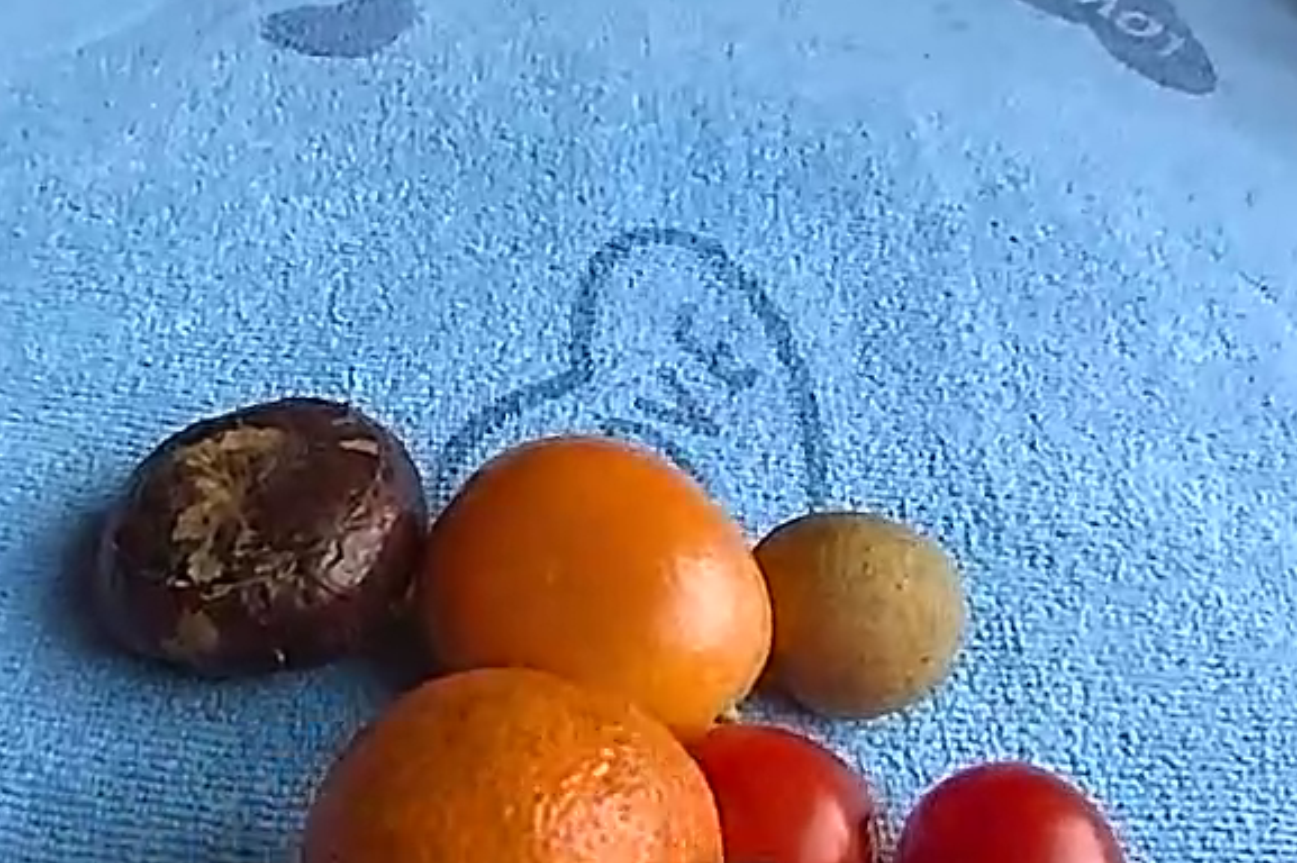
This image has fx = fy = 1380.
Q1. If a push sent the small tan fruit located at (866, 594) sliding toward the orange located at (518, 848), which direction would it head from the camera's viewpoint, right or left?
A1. left

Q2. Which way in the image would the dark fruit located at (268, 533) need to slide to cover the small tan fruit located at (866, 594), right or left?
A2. right

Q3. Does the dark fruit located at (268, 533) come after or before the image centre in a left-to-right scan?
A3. before

